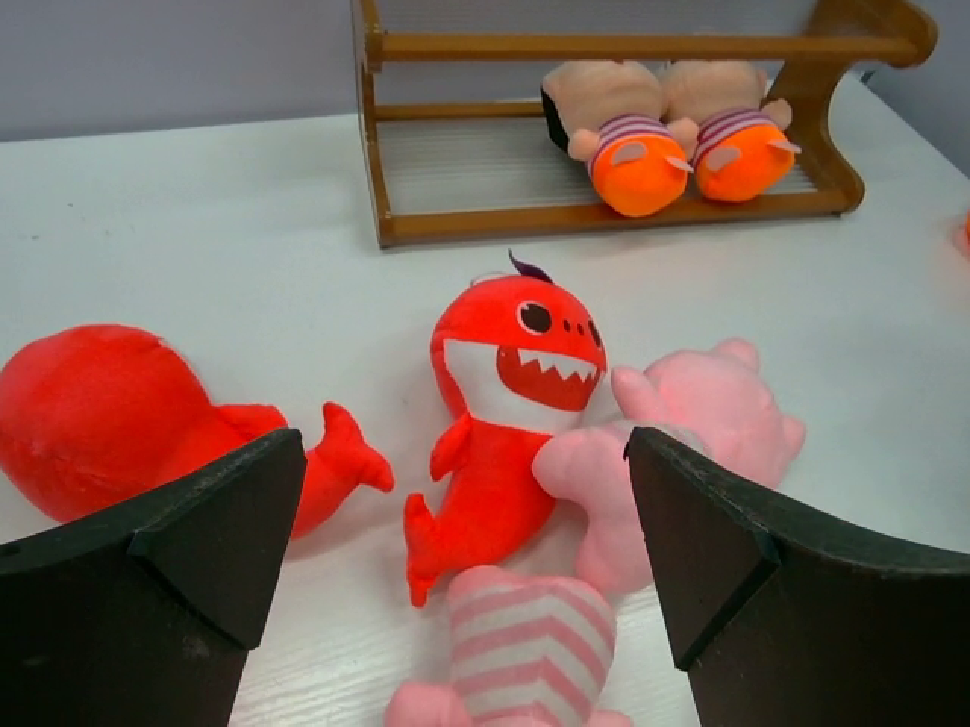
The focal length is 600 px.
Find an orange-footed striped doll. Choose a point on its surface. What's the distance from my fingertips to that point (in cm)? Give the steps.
Where the fingertips would meet: pixel (465, 436), depth ≈ 14.9 cm
Orange-footed striped doll: pixel (603, 106), depth ≈ 51.9 cm
Forward = object depth - fingertip depth = 51.9 - 14.9 = 37.0 cm
Right of the fingertips ≈ 10.7 cm
Down from the fingertips ≈ -25.0 cm
Distance = sqrt(forward^2 + right^2 + down^2) = sqrt(37.0^2 + 10.7^2 + (-25.0)^2) = 45.9 cm
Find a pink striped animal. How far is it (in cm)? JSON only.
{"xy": [534, 639], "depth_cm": 28.6}
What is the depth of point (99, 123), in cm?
56.1
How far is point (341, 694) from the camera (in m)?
0.327
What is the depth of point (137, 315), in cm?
45.2
